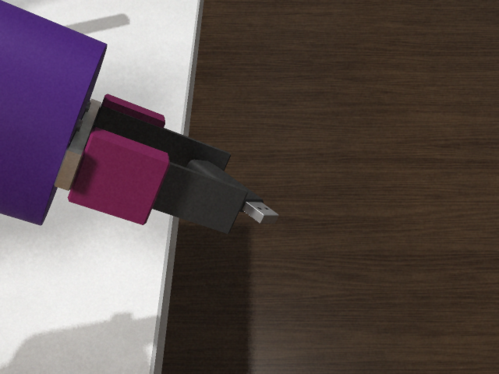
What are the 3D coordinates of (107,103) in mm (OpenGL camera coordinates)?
(-68, 40, -261)

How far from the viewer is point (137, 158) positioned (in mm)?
207

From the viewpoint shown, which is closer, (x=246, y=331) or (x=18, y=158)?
(x=18, y=158)

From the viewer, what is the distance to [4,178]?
200 mm

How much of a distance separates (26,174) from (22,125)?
0.02m

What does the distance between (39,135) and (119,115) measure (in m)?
0.07

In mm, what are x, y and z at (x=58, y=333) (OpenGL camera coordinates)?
(-108, -84, -309)

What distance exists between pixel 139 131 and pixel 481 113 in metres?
1.67

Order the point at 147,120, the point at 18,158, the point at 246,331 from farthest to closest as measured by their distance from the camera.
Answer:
the point at 246,331 > the point at 147,120 > the point at 18,158

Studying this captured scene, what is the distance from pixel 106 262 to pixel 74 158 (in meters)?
0.16

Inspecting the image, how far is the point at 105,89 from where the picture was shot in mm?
467

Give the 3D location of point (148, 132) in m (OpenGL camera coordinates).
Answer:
(-0.050, 0.027, -0.269)

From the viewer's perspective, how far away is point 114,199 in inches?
8.33

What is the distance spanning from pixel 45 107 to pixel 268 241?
1190mm

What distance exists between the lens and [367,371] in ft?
3.72

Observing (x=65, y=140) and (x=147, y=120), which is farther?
(x=147, y=120)

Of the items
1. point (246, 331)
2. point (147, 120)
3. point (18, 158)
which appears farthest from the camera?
point (246, 331)

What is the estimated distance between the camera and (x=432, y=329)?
120.2cm

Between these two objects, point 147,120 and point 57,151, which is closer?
point 57,151

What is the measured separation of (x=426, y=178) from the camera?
1.52 meters

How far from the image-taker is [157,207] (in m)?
0.23

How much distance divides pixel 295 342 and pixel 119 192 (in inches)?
40.74

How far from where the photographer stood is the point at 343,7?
2179mm
